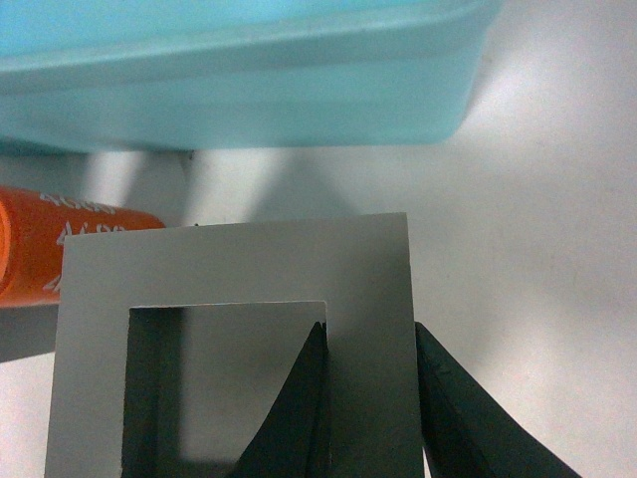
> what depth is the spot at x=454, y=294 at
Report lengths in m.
0.166 m.
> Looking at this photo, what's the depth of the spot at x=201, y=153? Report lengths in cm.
21.0 cm.
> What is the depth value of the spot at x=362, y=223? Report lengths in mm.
91 mm.
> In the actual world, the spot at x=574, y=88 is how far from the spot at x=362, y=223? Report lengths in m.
0.127 m.
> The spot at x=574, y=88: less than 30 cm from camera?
Yes.
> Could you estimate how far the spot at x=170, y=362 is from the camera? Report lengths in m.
0.104 m.
